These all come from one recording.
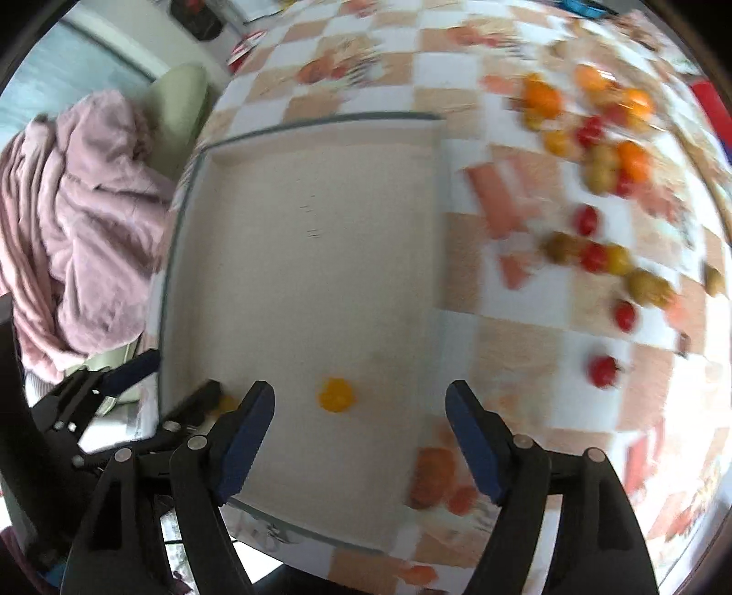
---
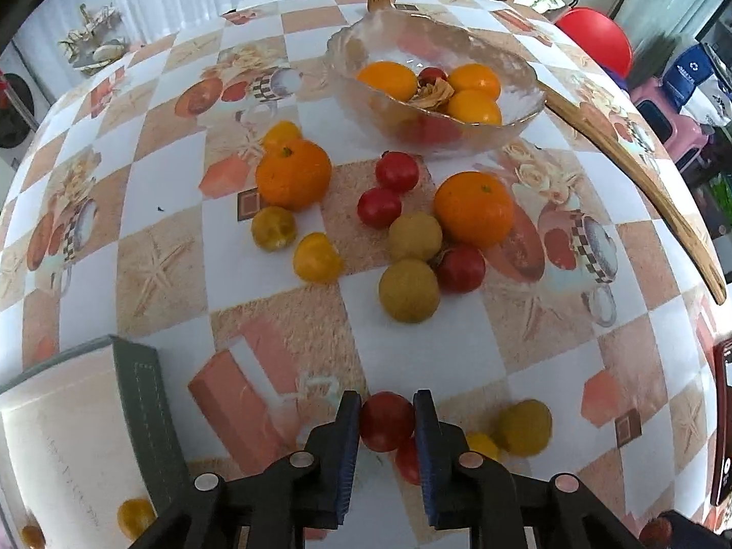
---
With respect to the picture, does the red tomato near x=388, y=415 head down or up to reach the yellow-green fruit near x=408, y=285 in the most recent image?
Up
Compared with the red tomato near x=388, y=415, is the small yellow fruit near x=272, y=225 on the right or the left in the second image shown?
Left
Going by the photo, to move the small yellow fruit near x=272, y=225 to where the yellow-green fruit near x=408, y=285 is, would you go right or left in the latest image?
Right
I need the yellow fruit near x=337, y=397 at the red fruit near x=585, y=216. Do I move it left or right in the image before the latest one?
Right
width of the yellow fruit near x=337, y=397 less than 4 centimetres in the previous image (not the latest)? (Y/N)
Y
